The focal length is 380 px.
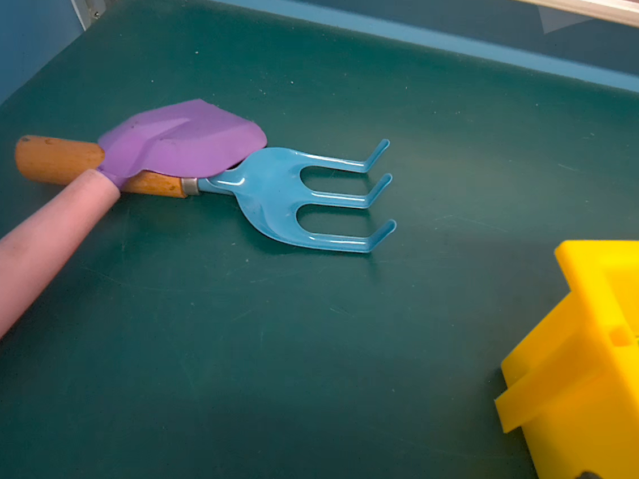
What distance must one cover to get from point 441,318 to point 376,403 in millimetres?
55

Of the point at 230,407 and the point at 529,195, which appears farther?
the point at 529,195

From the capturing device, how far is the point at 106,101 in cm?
28.8

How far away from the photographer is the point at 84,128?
0.267 m

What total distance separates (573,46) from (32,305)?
44.5 centimetres

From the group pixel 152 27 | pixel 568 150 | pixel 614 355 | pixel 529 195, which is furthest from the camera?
pixel 152 27

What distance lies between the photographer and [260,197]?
0.727 feet

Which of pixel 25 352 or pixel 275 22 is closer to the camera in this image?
pixel 25 352

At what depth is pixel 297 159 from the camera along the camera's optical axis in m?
0.245

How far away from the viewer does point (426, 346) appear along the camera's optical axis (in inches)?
7.08

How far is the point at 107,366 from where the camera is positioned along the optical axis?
172 mm

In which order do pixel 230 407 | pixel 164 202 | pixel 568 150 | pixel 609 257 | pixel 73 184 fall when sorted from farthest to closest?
pixel 568 150 > pixel 164 202 > pixel 73 184 > pixel 230 407 > pixel 609 257

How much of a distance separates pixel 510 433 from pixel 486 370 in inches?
1.10

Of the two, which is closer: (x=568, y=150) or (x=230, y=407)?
(x=230, y=407)

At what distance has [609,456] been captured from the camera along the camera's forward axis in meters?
0.098

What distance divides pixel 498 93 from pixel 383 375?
0.902ft

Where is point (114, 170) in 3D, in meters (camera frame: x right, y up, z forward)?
(-0.100, 0.031, 0.209)

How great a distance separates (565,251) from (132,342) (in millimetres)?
180

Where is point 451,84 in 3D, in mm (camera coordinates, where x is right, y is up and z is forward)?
(118, 126, 334)

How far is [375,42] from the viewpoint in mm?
367

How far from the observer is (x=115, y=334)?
0.181 m

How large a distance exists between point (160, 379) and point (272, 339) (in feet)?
0.158

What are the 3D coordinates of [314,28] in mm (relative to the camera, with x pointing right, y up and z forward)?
(-1, 181, 373)
